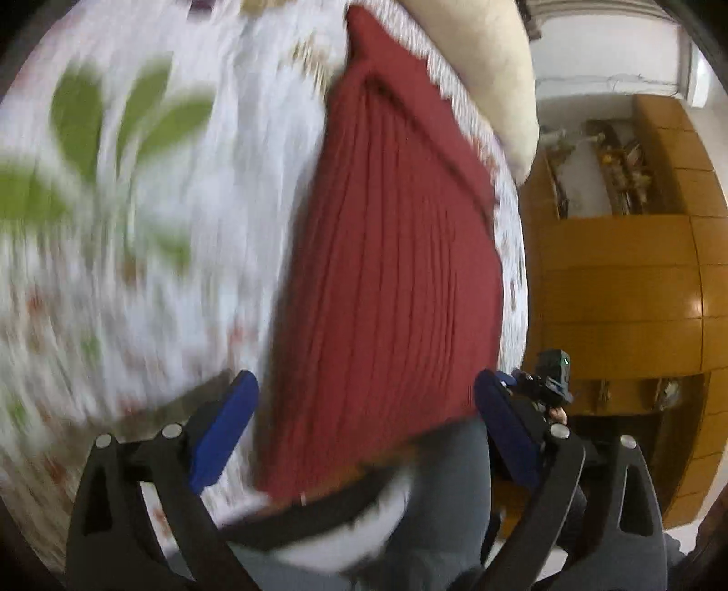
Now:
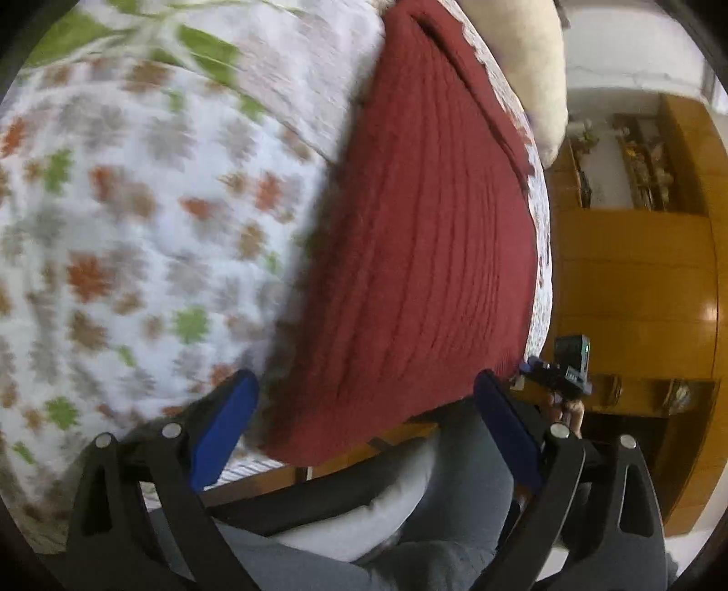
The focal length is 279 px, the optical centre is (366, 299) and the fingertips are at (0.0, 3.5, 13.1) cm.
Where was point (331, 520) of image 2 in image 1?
[317, 537]
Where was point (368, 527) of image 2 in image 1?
[350, 542]
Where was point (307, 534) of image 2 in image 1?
[297, 549]
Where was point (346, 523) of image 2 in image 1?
[331, 538]
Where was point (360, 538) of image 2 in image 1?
[343, 551]
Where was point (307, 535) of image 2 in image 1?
[297, 550]
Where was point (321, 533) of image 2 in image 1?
[309, 548]
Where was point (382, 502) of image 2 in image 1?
[363, 519]
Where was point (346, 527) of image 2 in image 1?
[330, 542]
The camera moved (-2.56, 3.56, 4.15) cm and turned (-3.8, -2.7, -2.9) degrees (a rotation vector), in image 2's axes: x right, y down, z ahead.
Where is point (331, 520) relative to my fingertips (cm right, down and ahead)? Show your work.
Same point in image 1: (317, 537)
Lens distortion: too large to triangulate
Estimated depth ≈ 23.2 cm
Right of the camera ≈ -3.9 cm
Down from the camera ≈ 24.3 cm
Offset = (right, down, depth) − fingertips = (-3.9, 24.3, 23.2) − (0.0, 3.5, 13.1) = (-3.9, 20.8, 10.1) cm
If I closed now, would that point be between the fingertips? no
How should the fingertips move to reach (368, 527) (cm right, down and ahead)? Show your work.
Same point in image 1: (350, 542)
Lens distortion: too large to triangulate
Estimated depth ≈ 24.3 cm
Right of the camera ≈ 0.2 cm
Down from the camera ≈ 26.4 cm
Offset = (right, down, depth) − fingertips = (0.2, 26.4, 24.3) − (0.0, 3.5, 13.1) = (0.2, 22.9, 11.2) cm
If I closed now, would that point be between the fingertips? no
